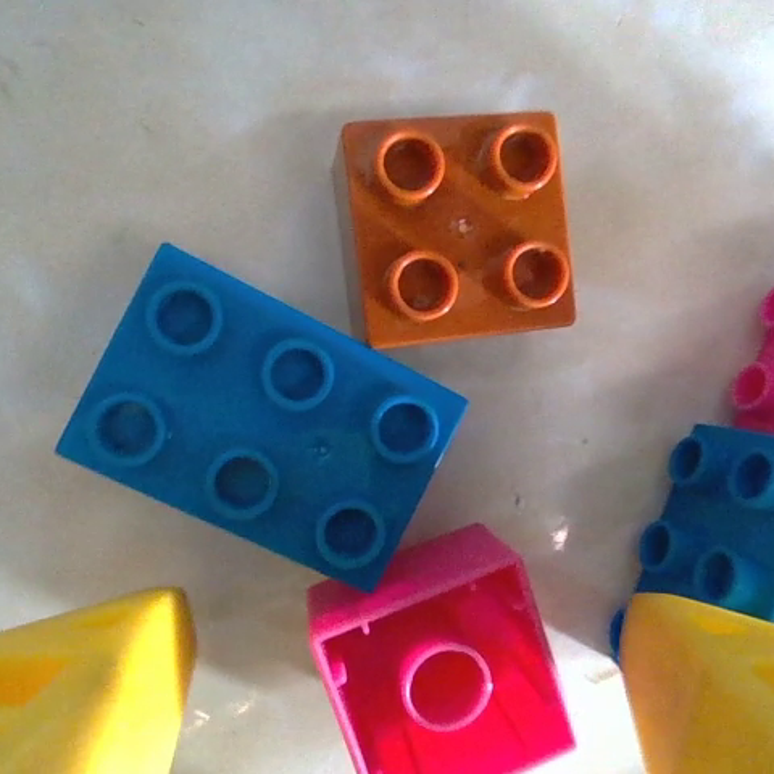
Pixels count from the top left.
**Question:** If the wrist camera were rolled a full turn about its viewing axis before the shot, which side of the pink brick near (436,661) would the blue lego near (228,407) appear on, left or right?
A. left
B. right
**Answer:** A. left

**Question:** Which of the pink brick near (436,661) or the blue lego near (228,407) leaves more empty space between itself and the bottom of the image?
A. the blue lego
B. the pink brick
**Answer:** A. the blue lego

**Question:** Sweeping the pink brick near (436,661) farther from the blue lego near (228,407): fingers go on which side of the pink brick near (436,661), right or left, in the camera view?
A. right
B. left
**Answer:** B. left

